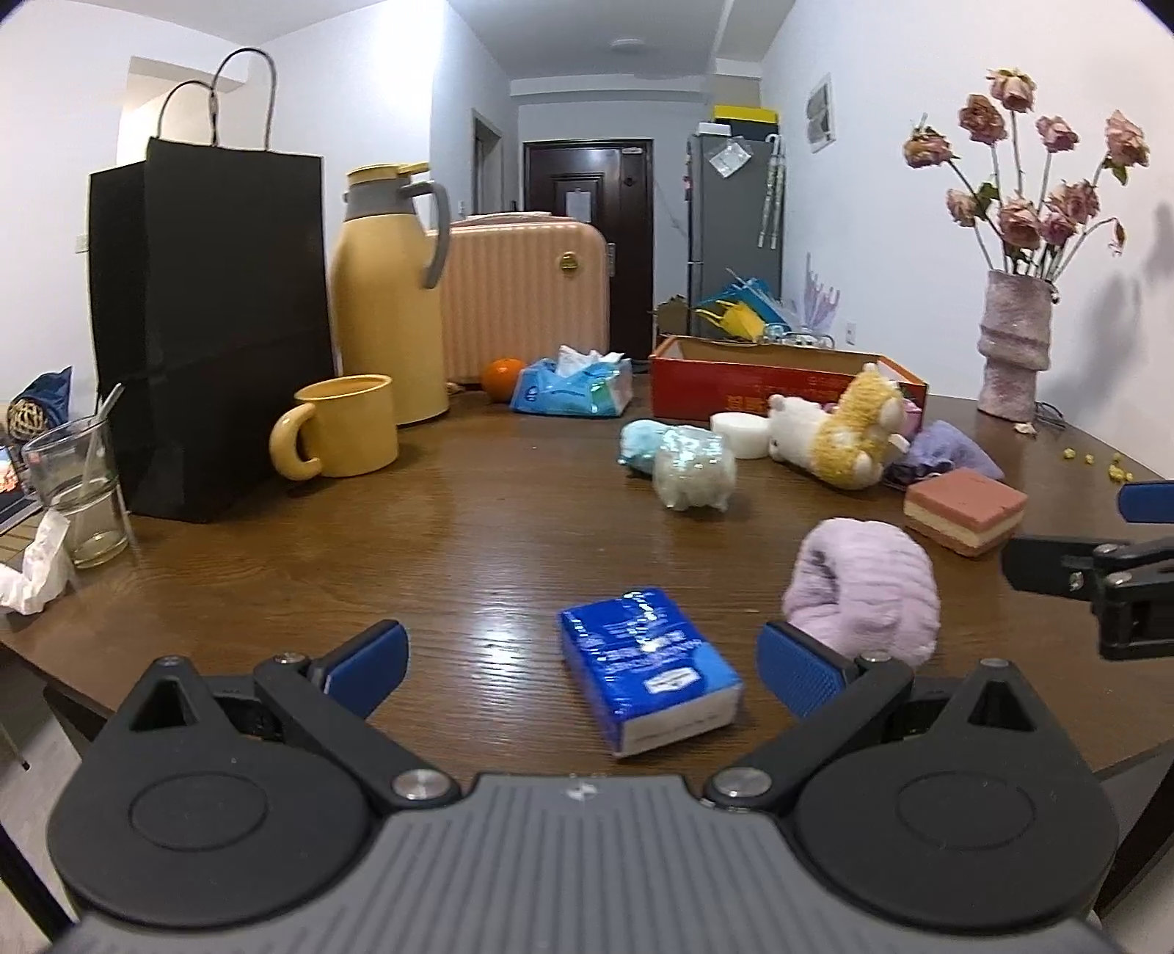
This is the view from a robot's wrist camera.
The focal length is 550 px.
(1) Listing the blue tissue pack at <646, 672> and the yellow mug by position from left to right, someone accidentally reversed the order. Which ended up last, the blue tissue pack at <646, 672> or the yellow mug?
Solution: the yellow mug
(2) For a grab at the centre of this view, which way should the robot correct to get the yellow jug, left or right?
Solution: left
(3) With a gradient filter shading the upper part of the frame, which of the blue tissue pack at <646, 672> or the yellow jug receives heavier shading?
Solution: the yellow jug
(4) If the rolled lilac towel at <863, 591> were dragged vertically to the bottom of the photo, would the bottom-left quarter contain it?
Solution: no
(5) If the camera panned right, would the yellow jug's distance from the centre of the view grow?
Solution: yes
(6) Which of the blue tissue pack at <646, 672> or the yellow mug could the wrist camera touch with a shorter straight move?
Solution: the blue tissue pack
